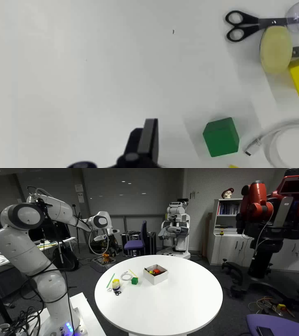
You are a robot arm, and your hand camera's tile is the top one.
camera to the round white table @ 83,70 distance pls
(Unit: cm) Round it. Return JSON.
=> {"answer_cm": 60}
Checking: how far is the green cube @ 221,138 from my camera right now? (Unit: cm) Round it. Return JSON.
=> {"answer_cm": 47}
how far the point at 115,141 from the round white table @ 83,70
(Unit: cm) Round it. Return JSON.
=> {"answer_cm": 16}
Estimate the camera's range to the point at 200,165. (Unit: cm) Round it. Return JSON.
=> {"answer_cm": 56}
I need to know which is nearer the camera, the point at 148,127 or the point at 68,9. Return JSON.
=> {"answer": "point at 148,127"}
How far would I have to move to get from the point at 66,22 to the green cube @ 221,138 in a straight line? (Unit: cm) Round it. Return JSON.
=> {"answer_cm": 37}
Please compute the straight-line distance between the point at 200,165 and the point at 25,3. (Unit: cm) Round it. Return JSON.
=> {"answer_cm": 48}
